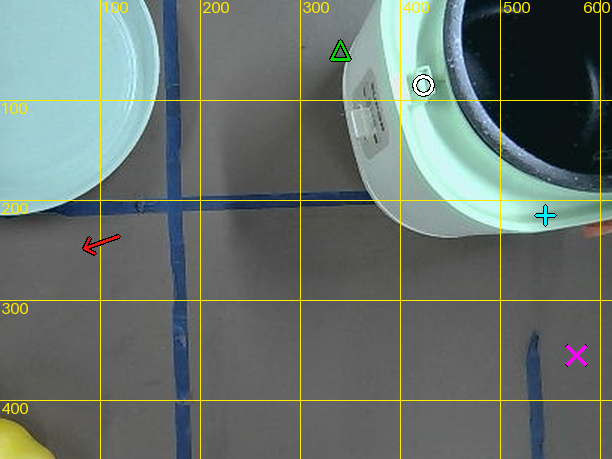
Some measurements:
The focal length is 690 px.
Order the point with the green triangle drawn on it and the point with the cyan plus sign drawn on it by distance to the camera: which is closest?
The point with the cyan plus sign drawn on it.
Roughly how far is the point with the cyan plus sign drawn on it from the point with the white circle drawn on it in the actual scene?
3.2 in.
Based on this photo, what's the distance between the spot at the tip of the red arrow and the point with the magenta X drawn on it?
13.9 in.
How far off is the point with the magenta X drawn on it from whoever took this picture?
20.0 in.
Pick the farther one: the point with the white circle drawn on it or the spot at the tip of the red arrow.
The spot at the tip of the red arrow.
